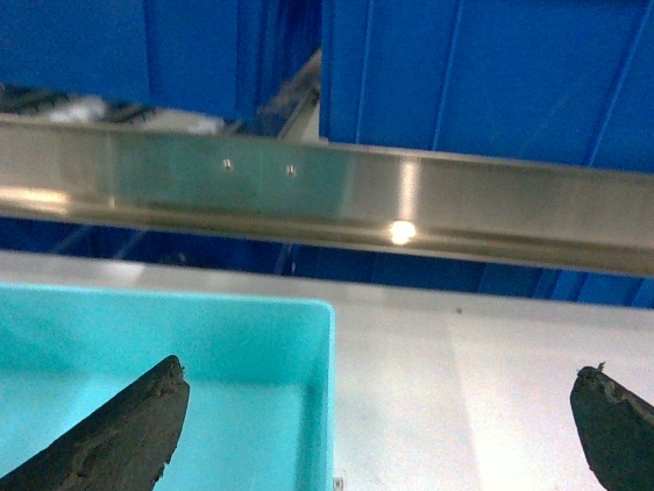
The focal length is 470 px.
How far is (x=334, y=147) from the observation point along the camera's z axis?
1.272 feet

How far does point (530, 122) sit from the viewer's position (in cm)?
40.2

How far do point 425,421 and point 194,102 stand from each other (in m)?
0.422

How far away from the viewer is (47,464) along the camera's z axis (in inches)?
2.62

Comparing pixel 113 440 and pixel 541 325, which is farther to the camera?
pixel 541 325

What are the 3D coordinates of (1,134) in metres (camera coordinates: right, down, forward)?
(-0.284, -0.097, 0.417)

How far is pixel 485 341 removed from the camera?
0.470 meters

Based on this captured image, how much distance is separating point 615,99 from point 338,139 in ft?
0.754

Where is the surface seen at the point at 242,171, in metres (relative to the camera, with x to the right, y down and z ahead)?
(-0.073, -0.064, 0.411)

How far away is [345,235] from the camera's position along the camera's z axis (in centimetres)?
43.3

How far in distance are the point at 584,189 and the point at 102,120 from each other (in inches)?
20.20

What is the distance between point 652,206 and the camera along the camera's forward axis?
1.312 ft

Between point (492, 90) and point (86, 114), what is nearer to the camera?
point (492, 90)

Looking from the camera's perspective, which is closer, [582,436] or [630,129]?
[582,436]

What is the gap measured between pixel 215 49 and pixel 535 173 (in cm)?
35.1

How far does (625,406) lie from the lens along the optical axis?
0.272ft

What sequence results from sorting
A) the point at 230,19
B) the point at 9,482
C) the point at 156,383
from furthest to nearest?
the point at 230,19 → the point at 156,383 → the point at 9,482

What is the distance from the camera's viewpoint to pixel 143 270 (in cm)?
52.4

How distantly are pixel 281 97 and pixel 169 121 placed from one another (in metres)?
0.147

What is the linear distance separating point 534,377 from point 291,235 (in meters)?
0.269

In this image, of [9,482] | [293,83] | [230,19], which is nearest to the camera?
[9,482]

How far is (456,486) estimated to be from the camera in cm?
34.5

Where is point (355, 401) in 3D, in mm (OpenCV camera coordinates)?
(25, 137, 399)
